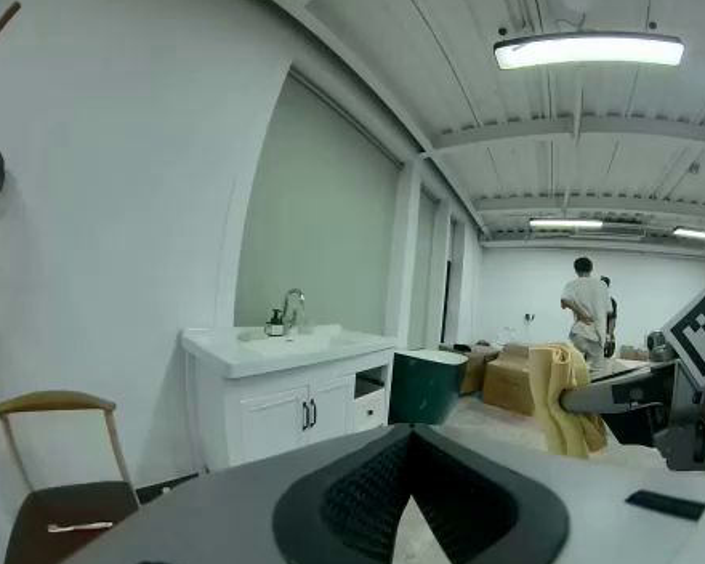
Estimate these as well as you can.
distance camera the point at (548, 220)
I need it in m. That's 3.085 m.
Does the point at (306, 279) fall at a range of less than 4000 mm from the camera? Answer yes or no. yes
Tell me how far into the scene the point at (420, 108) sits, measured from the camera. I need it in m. It's about 2.162 m away.
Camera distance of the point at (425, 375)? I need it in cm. It's about 156.2 cm away.
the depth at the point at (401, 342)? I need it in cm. It's 242.9 cm away.
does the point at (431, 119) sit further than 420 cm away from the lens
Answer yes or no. no
